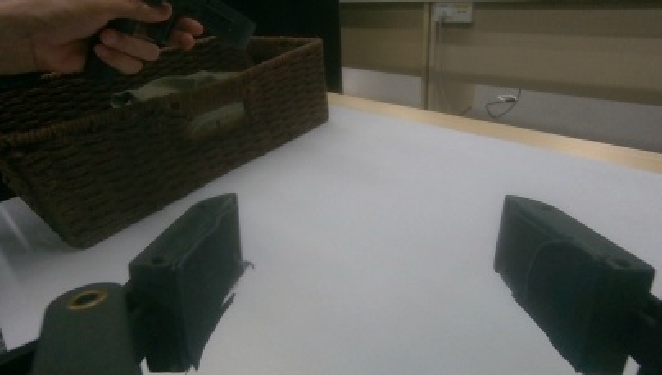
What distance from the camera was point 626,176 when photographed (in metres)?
0.37

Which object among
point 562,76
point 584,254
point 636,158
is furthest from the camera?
point 562,76

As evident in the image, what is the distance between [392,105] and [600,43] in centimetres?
101.2

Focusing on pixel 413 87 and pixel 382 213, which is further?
pixel 413 87

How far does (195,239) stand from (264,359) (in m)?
0.20

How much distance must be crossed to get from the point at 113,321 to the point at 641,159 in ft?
1.84

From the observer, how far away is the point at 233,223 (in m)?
0.09

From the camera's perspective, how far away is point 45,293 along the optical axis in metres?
0.31

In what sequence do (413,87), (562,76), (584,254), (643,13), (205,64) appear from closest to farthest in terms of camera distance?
(584,254) < (205,64) < (643,13) < (562,76) < (413,87)

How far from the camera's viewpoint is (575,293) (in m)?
0.07

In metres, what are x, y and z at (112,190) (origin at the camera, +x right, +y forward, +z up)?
(-0.223, 0.364, -0.003)

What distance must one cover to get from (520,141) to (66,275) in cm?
55.6

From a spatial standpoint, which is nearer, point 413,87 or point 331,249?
point 331,249

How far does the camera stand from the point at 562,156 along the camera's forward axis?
41.3cm

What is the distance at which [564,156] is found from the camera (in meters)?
0.41

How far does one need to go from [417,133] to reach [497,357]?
343 mm

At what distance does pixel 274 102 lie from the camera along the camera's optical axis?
484mm

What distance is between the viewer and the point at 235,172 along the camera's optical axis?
0.46 meters

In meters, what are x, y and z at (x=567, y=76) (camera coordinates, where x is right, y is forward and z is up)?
(0.861, 1.277, 0.405)

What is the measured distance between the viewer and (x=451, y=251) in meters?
0.30

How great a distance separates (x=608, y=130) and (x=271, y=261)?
160.4cm

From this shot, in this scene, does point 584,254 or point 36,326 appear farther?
point 36,326

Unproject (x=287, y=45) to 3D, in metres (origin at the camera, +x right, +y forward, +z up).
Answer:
(-0.068, 0.563, 0.225)
